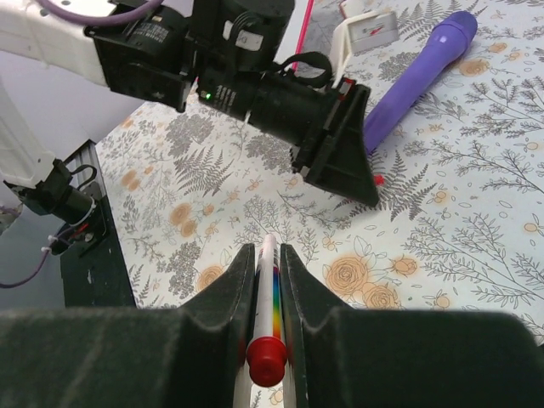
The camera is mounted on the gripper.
Question: Let me know the depth of the point at [27, 78]. (Unit: m)
Answer: about 0.732 m

Question: What distance is the point at [4, 233] from the camera at (m)?
Answer: about 0.813 m

Question: Need the closer of the point at [243, 191] and the point at [308, 155] to the camera.
Answer: the point at [308, 155]

